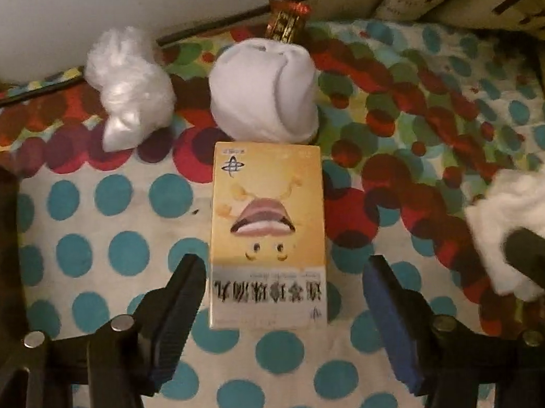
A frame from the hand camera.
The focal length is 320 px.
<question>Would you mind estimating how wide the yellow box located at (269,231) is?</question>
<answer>about 1.9 inches</answer>
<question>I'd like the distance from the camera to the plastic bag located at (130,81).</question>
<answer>about 5.7 inches</answer>
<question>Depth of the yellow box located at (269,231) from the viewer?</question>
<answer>about 5.3 inches</answer>
